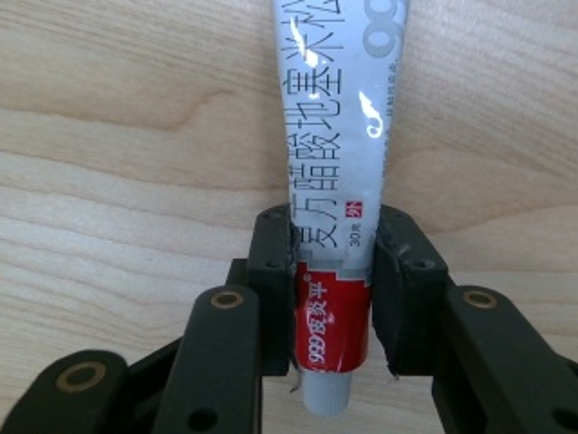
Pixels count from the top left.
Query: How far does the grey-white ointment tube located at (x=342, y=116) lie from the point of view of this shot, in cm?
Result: 7.1 centimeters.
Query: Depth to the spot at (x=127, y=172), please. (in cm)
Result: 10.5 centimeters.
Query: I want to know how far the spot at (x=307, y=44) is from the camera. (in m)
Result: 0.068 meters.
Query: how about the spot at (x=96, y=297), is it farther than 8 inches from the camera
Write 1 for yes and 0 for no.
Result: 0
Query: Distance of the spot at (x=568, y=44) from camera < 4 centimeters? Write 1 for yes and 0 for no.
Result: 0
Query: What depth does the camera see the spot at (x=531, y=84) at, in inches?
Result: 3.7 inches.
